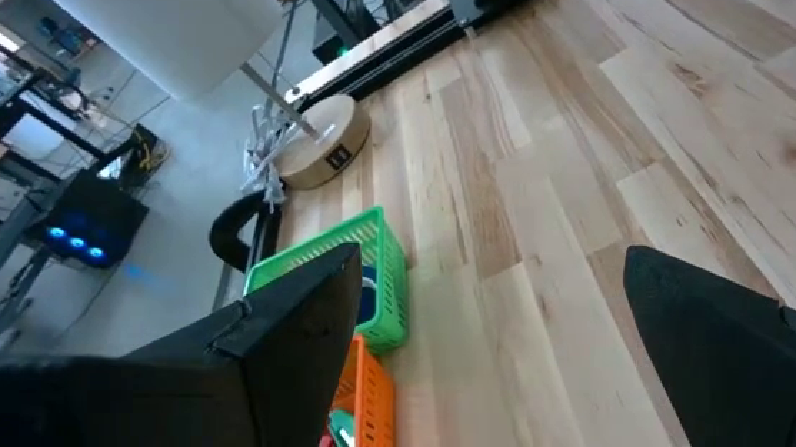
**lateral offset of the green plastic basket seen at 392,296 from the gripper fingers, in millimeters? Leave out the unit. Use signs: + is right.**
-61

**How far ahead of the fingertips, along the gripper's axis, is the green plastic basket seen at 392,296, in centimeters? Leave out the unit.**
21.7

